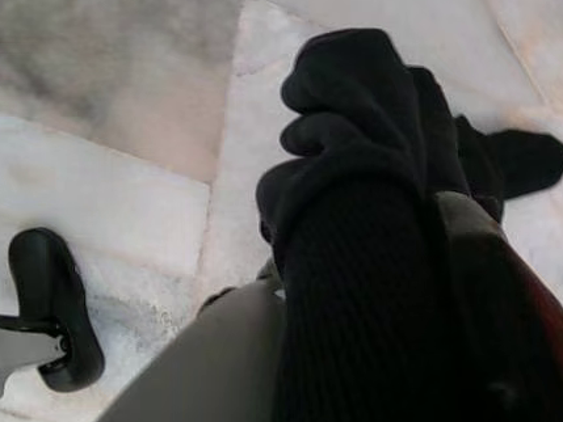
Of the surface at <125, 134> and the surface at <289, 85>, which is a longer way from the camera?
A. the surface at <125, 134>
B. the surface at <289, 85>
A
I'm checking: the surface at <423, 38> further than 80 cm from the camera?
A. Yes
B. No
B
Check which of the surface at <340, 119> and the surface at <198, 63> is farther from the camera.
A. the surface at <340, 119>
B. the surface at <198, 63>
B
Camera-to-surface at <88, 363> range?
A. 65.0 cm
B. 32.2 cm
A
Where along the depth axis is the surface at <9, 286>, counting from the camera?
A. 100.7 cm
B. 68.9 cm
B
